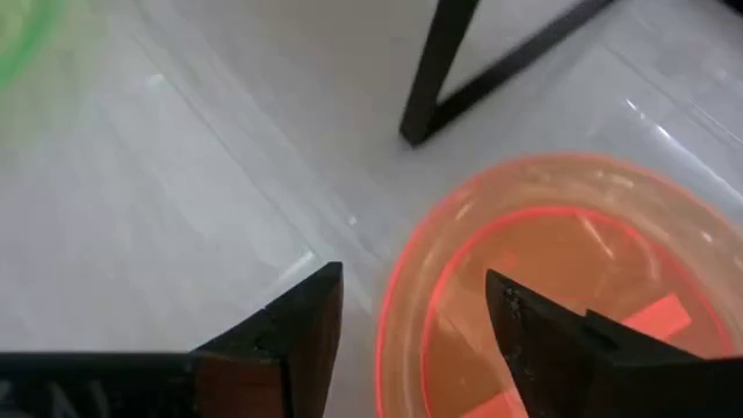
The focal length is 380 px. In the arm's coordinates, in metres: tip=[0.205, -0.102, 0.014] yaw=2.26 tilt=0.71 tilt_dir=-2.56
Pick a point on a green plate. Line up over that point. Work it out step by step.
Green plate: at (29, 22)
Going straight down, the gripper lands at: (392, 291)
Gap right in the image: about -0.156 m
Gap up in the image: about 0.110 m
Image right, in the arm's axes = (cos(yaw), sin(yaw)) = (cos(2.26), sin(2.26)) = (-0.636, 0.772)
Image up, in the arm's axes = (-sin(yaw), cos(yaw)) = (-0.772, -0.636)
Move = gap right * image right + gap up * image up = -0.156 * (-0.636, 0.772) + 0.110 * (-0.772, -0.636) = (0.014, -0.190) m
Target = tip + move = (0.205, -0.102) + (0.014, -0.190) = (0.219, -0.292) m
Length of the move = sqrt(0.014^2 + (-0.190)^2) = 0.191 m
Lined up before moving (within 0.02 m)? 0.191 >= 0.02, so no
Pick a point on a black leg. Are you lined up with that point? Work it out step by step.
Black leg: at (430, 115)
Going straight down, the gripper lands at: (392, 291)
Gap right in the image: about 0.018 m
Gap up in the image: about 0.076 m
Image right, in the arm's axes = (cos(yaw), sin(yaw)) = (cos(2.26), sin(2.26)) = (-0.636, 0.772)
Image up, in the arm's axes = (-sin(yaw), cos(yaw)) = (-0.772, -0.636)
Move = gap right * image right + gap up * image up = 0.018 * (-0.636, 0.772) + 0.076 * (-0.772, -0.636) = (-0.070, -0.034) m
Target = tip + move = (0.205, -0.102) + (-0.070, -0.034) = (0.135, -0.136) m
Length of the move = sqrt((-0.070)^2 + (-0.034)^2) = 0.078 m
Lined up (within 0.02 m)? 0.078 >= 0.02, so no
